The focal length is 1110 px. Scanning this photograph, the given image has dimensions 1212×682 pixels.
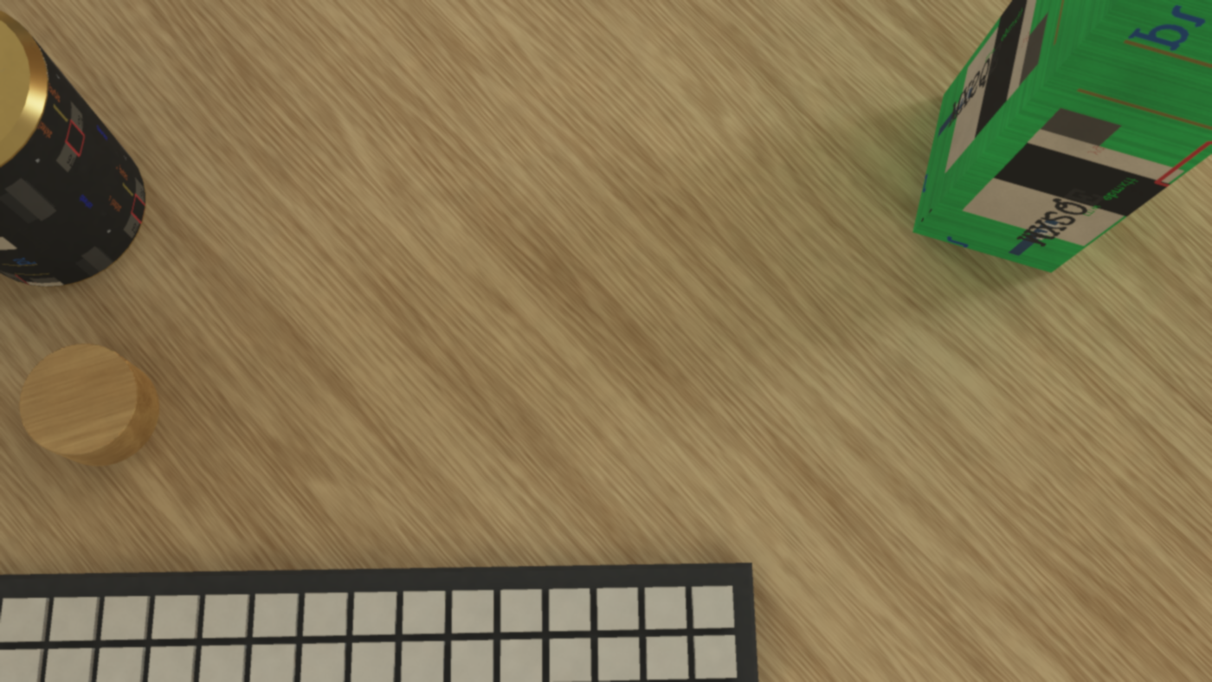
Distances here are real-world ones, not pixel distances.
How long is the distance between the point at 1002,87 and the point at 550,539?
0.832 feet

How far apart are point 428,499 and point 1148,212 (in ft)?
1.166

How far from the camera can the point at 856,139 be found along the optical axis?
0.518 metres

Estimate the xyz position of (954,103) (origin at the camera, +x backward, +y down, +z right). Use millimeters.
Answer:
(-498, -107, 157)

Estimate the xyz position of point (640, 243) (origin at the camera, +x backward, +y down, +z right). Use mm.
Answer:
(-497, -44, 15)

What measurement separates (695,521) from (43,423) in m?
0.263

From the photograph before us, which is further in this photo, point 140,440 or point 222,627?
point 140,440

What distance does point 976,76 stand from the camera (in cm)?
47.3

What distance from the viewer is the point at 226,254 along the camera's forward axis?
0.484 m

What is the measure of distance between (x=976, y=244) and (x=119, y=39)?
40.3cm

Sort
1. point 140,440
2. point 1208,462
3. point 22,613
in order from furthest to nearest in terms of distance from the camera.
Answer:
point 1208,462, point 140,440, point 22,613

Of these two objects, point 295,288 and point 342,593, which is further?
point 295,288

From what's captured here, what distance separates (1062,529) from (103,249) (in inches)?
16.64

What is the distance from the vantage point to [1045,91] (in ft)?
1.239

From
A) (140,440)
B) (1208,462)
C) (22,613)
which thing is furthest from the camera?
(1208,462)

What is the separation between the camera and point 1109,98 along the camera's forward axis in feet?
1.218

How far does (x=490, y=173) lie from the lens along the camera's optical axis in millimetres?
502

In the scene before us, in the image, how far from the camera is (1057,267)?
1.631 feet

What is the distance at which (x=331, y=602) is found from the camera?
43.1 centimetres

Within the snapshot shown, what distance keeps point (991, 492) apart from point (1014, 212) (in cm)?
12.0

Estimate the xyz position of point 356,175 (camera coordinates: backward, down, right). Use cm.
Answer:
(-49.8, -7.5, -11.2)

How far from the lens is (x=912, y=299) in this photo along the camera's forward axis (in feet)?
1.633
